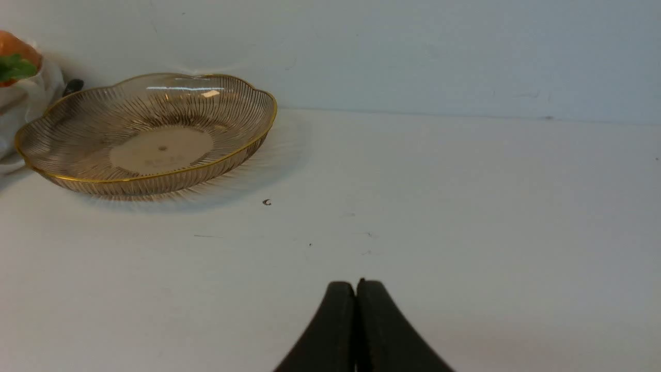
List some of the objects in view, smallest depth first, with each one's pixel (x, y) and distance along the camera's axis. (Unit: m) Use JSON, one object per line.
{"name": "white plastic bag", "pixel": [25, 101], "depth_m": 0.472}
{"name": "green leaf", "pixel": [13, 66], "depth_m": 0.481}
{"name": "orange vegetable", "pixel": [10, 44], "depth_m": 0.487}
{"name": "amber glass bowl", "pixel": [151, 134], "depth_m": 0.522}
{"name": "black plastic object", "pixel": [74, 86], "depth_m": 0.574}

